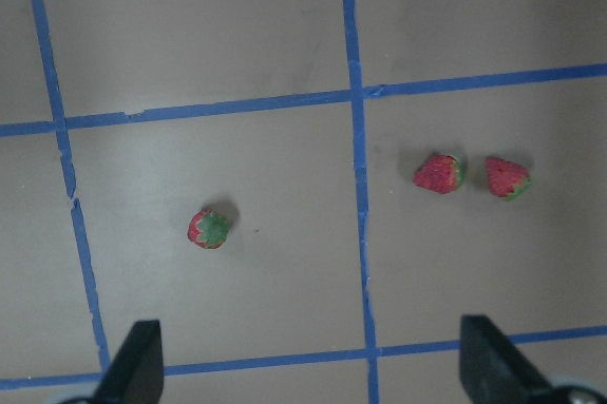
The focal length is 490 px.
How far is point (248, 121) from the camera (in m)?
0.403
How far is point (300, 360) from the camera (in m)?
0.449
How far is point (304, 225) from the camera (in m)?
0.422
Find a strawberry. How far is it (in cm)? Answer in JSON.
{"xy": [441, 172], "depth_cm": 38.7}
